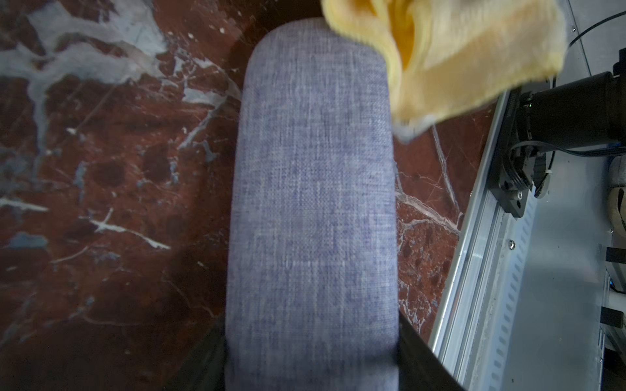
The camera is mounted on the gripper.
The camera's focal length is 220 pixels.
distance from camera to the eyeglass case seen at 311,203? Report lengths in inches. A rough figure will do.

3 inches.

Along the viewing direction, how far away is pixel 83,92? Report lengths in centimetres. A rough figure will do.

8 centimetres.

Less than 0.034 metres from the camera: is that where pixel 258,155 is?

No.

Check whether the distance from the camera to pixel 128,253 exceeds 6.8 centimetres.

Yes.

